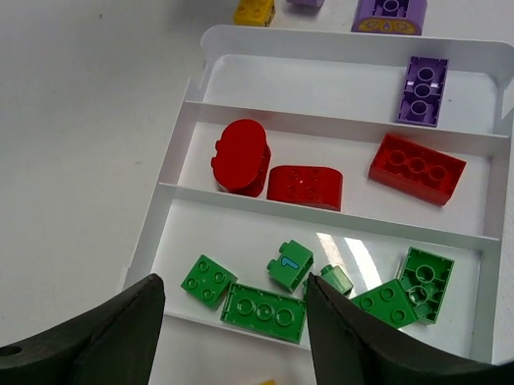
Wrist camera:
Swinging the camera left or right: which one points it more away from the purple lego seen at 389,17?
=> left
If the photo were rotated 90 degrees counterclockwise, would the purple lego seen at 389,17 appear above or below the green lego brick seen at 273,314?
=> above
